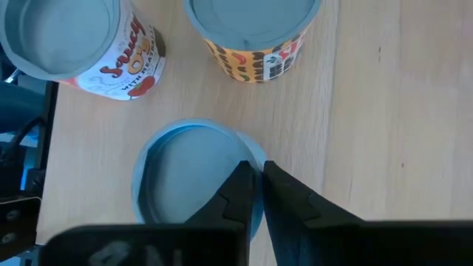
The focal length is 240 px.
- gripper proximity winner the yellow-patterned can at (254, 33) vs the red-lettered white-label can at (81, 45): The yellow-patterned can
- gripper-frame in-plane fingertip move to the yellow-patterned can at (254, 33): Left by 0.2 cm; up by 5.9 cm
